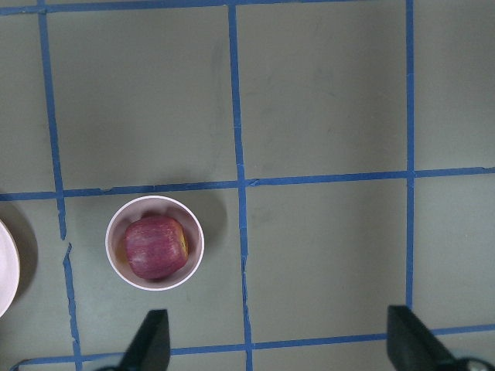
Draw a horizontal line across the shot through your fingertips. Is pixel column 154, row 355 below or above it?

Below.

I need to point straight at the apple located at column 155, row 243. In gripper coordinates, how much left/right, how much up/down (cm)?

12.7 cm left; 3.9 cm down.

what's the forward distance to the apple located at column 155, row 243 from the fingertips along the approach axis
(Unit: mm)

About 269 mm.

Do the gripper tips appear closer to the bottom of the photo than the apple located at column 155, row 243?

Yes.

